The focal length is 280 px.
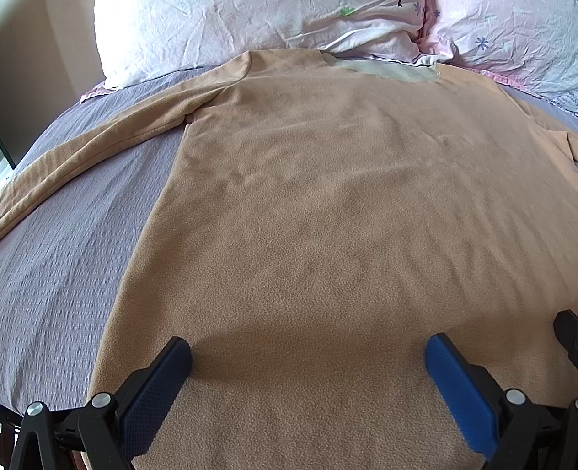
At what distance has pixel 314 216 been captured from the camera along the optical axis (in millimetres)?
154

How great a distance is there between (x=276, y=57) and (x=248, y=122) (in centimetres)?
17.8

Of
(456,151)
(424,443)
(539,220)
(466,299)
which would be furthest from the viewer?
(456,151)

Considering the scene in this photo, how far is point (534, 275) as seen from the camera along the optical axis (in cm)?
12.0

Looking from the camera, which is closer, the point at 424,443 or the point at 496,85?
the point at 424,443

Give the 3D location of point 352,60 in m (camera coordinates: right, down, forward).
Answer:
(0.089, -0.263, 0.356)

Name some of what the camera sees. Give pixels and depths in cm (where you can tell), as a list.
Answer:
- tan long-sleeved fleece shirt (318,217): 15.3 cm
- grey-purple sheet (44,282)

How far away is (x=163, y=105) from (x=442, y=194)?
24.7 centimetres

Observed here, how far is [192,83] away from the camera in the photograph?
1.030ft

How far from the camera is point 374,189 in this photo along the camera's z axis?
0.165 meters

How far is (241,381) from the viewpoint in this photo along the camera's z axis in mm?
102

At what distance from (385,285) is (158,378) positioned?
0.104m

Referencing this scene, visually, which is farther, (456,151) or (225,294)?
(456,151)

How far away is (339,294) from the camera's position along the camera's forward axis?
0.124 m

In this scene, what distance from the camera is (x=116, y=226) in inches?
6.54

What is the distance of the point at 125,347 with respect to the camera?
0.110 metres

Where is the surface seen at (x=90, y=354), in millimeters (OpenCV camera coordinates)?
(-107, 60, 112)

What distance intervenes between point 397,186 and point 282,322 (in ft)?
0.362
